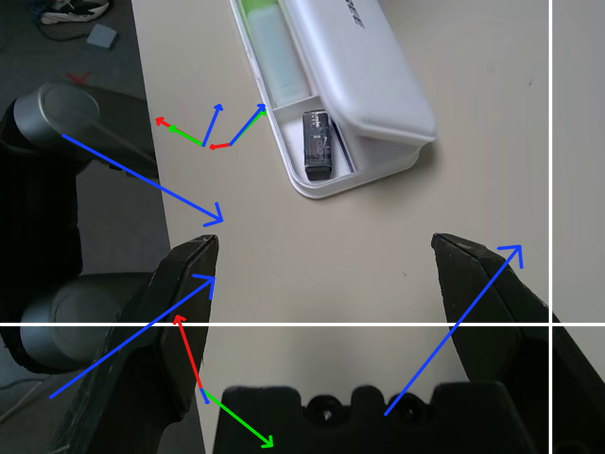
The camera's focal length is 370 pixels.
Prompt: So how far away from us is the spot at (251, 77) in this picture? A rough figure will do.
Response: About 27 cm.

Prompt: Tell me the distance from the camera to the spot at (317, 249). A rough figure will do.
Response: It's roughly 23 cm from the lens.

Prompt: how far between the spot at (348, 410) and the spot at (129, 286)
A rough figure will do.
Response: I get 38 cm.

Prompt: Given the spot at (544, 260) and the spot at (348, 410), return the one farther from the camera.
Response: The spot at (544, 260) is the farther one.

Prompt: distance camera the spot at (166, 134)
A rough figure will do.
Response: Depth: 26 cm.

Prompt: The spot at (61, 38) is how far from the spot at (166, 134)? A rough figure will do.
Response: roughly 138 cm

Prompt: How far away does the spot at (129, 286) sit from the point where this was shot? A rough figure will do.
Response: Its depth is about 39 cm.

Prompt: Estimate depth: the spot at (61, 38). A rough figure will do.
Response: About 128 cm from the camera.

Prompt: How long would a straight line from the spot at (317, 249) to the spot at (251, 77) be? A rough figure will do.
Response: My estimate is 13 cm.

